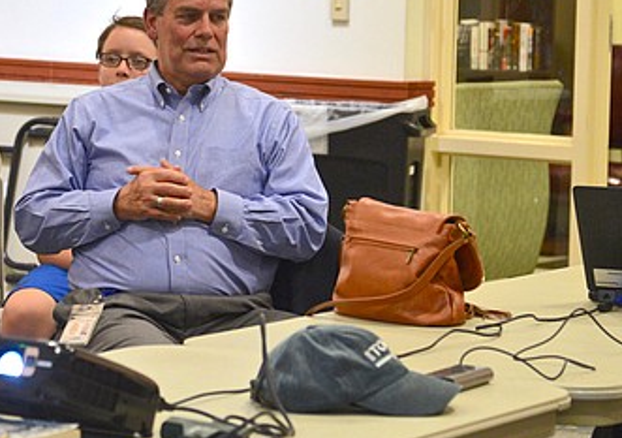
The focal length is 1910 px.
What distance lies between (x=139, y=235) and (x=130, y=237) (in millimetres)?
22

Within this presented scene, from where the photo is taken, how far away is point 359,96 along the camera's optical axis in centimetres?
682

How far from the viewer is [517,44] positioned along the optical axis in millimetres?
6960

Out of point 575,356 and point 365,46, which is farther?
point 365,46

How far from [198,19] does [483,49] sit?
2.68 m

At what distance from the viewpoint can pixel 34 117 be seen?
24.0 feet

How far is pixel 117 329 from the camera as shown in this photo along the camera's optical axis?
411 cm

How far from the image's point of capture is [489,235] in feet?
23.1

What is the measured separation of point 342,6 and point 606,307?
127 inches

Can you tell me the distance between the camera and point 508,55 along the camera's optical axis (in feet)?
22.9

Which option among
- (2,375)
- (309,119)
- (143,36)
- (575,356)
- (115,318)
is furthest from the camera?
(309,119)

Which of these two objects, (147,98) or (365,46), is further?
(365,46)

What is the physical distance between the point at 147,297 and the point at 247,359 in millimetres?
1083

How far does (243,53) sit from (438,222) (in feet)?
11.5

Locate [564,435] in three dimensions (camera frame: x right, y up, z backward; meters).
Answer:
(0.79, -0.67, -6.01)

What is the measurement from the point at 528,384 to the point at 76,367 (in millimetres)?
865

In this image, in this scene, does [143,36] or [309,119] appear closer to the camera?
[143,36]

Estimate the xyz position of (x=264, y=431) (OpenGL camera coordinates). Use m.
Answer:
(-0.07, -0.30, -2.70)

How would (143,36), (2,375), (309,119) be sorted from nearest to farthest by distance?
(2,375) → (143,36) → (309,119)

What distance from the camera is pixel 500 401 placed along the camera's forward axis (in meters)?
2.95

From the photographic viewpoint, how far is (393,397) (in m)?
2.83

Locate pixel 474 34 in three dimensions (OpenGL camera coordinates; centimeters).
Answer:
(60, 67, -700)

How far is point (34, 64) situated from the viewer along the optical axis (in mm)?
7463
